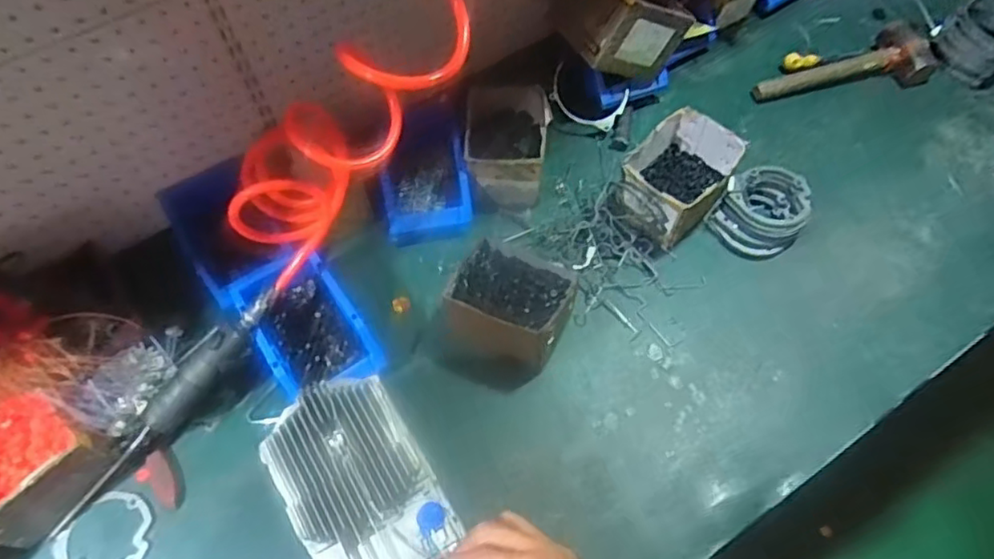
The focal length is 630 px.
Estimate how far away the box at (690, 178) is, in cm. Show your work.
Edge pixels: (719, 123), (635, 228)
Physical size ≈ 18.7 cm
Size in pixels = √((719 - 635)² + (228 - 123)²) = 134 px
Distance = focal length · physical size / size in pixels = 630 · 18.7 / 134 = 87.9 cm
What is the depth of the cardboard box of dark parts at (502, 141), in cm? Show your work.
Edge pixels: (513, 86), (503, 210)
Physical size ≈ 18.0 cm
Size in pixels = √((513 - 503)² + (210 - 86)²) = 124 px
Distance = focal length · physical size / size in pixels = 630 · 18.0 / 124 = 91.5 cm
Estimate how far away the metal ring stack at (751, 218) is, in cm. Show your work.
Edge pixels: (789, 170), (735, 254)
Physical size ≈ 13.8 cm
Size in pixels = √((789 - 735)² + (254 - 170)²) = 100 px
Distance = focal length · physical size / size in pixels = 630 · 13.8 / 100 = 86.9 cm
